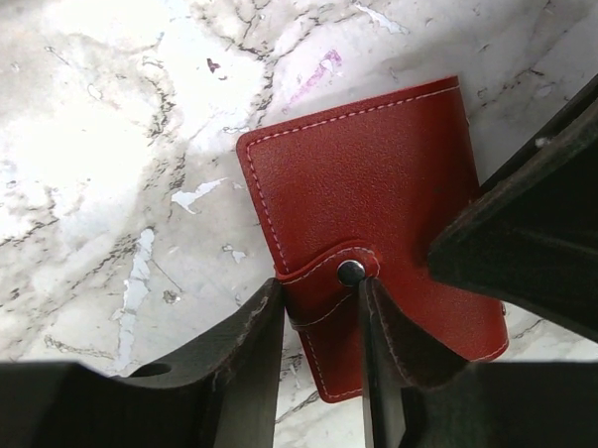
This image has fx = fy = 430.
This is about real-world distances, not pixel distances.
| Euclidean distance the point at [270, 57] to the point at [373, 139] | 1.7 inches |
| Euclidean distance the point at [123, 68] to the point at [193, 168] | 1.5 inches |
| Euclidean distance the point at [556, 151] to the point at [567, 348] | 5.1 inches |
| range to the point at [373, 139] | 5.4 inches |
